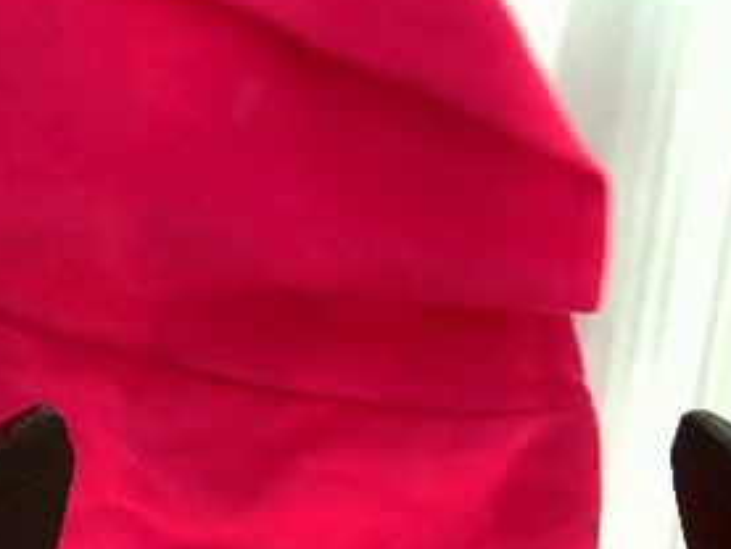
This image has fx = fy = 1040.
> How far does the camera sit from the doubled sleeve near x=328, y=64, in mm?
174 millimeters.
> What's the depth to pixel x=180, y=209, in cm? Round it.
18 centimeters.
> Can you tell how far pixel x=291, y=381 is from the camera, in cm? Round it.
18 centimeters.
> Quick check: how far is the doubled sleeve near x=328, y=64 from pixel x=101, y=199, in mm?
44 millimeters.
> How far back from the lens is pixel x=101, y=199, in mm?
173 millimeters.
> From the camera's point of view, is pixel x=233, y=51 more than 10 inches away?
No.
